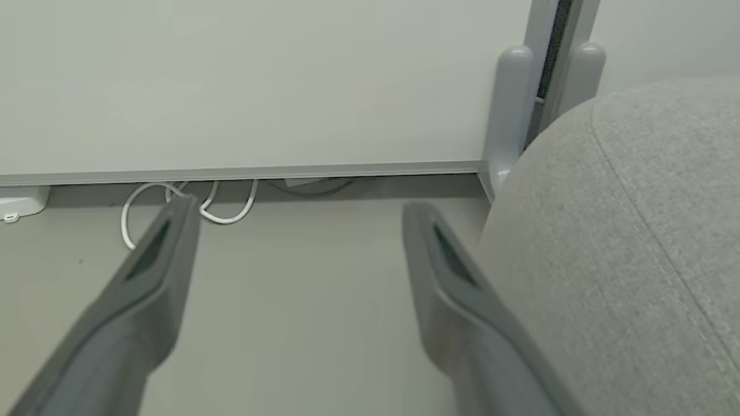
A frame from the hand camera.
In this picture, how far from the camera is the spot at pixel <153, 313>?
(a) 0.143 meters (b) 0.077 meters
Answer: b
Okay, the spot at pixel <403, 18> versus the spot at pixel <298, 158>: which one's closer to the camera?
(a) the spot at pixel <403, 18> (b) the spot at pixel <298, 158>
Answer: a
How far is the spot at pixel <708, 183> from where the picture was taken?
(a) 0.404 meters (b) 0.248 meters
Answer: b
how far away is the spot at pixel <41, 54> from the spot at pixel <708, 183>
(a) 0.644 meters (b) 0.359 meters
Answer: a
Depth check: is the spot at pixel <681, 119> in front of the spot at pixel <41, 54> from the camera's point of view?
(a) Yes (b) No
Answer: a
